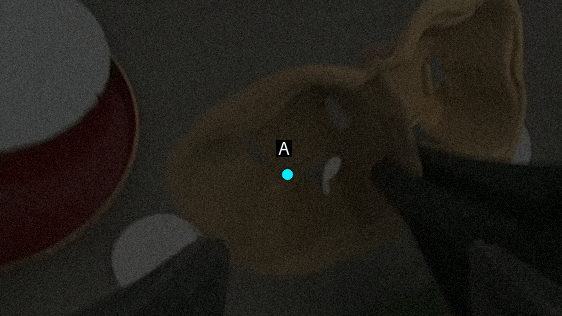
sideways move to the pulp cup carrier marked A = left by 3.3 centimetres
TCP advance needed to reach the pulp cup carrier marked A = 10.4 centimetres
